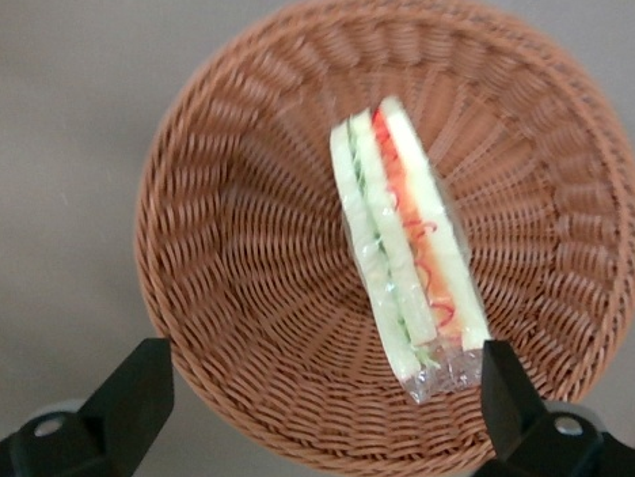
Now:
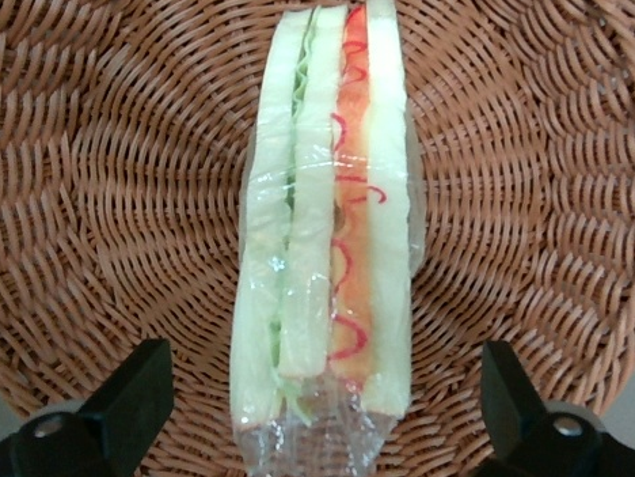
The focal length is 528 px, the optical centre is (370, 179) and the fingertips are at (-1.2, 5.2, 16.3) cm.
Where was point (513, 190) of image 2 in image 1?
[526, 227]
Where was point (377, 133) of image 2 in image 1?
[417, 189]
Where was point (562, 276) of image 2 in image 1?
[565, 288]
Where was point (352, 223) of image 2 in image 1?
[422, 249]
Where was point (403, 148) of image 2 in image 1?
[436, 193]
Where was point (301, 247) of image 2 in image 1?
[399, 273]
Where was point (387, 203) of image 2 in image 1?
[438, 230]
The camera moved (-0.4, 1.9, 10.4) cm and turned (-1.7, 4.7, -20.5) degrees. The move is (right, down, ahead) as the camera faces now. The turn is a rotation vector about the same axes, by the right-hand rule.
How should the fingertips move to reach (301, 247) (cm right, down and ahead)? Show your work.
Same point in image 1: (399, 273)
Lens distortion: small, but the parallax is too slight for a reliable depth
Depth by eye: about 14.4 cm
Right of the camera = (x - centre x) * depth / focal length = (301 - 370) * 14.4 / 528 = -1.9 cm
Down from the camera = (y - centre y) * depth / focal length = (247 - 179) * 14.4 / 528 = 1.9 cm
From the fingertips = (right, down, depth) - fingertips = (-1.9, 1.9, 14.4) - (-1.2, 5.2, 16.3) = (-0.7, -3.3, -1.9) cm
Between the fingers? no
